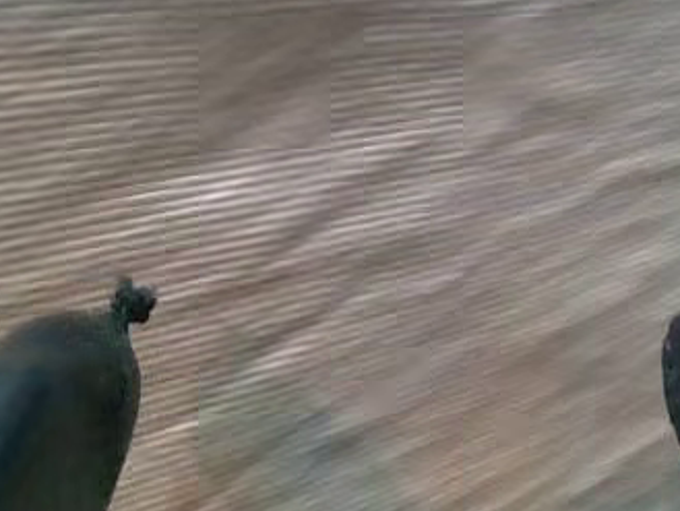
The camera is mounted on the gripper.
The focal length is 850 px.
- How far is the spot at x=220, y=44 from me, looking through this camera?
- Roughly 11.5 centimetres.
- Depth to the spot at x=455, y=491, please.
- Roughly 16.6 centimetres.
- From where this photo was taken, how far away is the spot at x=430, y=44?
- Roughly 13.2 centimetres.
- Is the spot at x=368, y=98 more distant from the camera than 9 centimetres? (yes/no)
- Yes.
